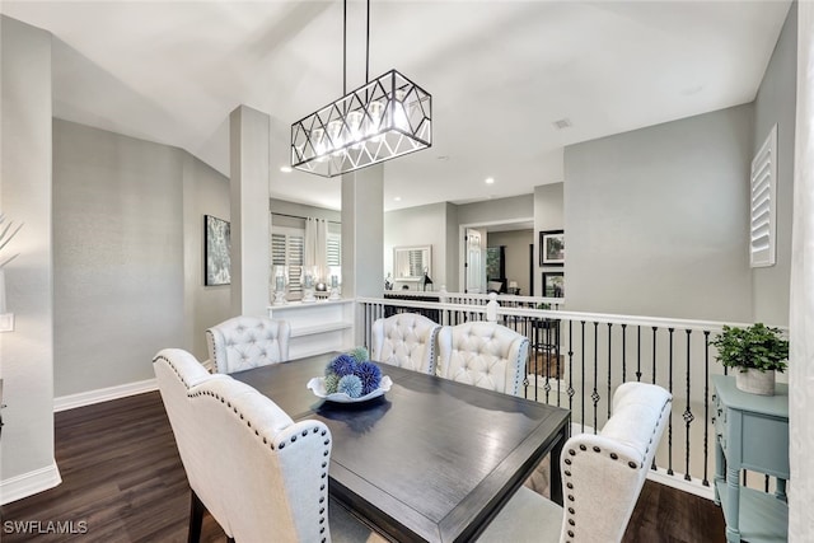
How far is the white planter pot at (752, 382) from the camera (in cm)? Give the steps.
Endpoints: (735, 380), (775, 383)
Actual size: about 18.3 cm
Apparent size = sqrt((775 - 735)^2 + (383 - 380)^2) = 40 px
Focal length: about 340 px
Distance from the camera = focal length * actual size / apparent size = 340 * 18.3 / 40 = 155.6 cm
